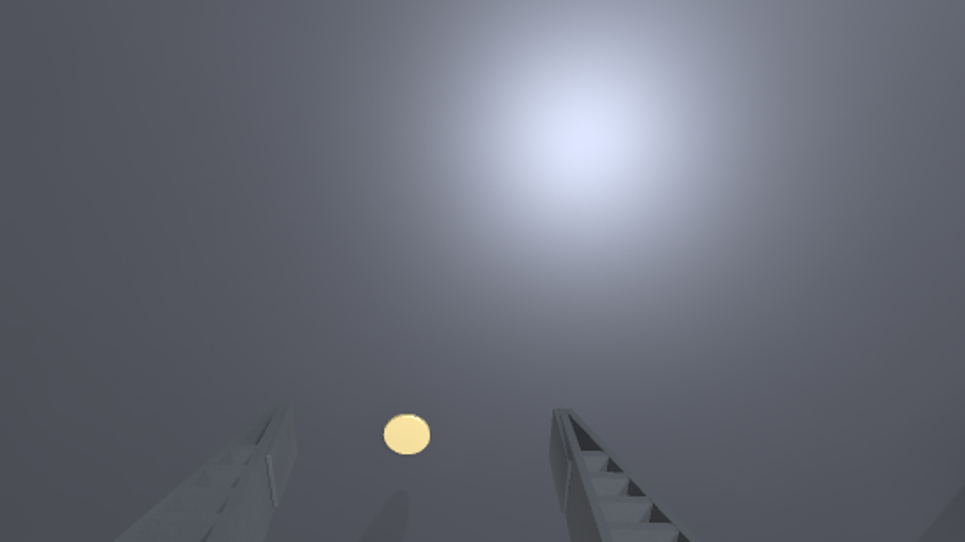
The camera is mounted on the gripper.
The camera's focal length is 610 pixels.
To get the tool pointing straight at the coin at (x=406, y=434), which way do I go and by how much?
A: 0.4 inches to the left and 1.8 inches down
B: 0.4 inches to the left and 1.8 inches up
A
lateral/vertical alignment correction for the spot at pixel (x=404, y=214)
A: 0.3 inches to the left and 1.7 inches up
B: 0.3 inches to the left and 1.7 inches down
A
Give the two-axis move, ignoring depth, that centers the gripper on the spot at pixel (x=874, y=167).
A: 5.7 inches to the left and 2.4 inches up
B: 5.7 inches to the left and 2.4 inches down
C: 5.7 inches to the right and 2.4 inches up
D: 5.7 inches to the right and 2.4 inches down
C
In the approach direction, what's the distance between the fingertips and the coin at (x=406, y=434)?
A: 3.6 inches
B: 1.6 inches
C: 2.4 inches
C
Along the direction of approach, how far does the spot at pixel (x=404, y=214) lie ahead of the tips?
A: 0.6 inches
B: 0.3 inches
C: 1.3 inches
D: 2.5 inches
D
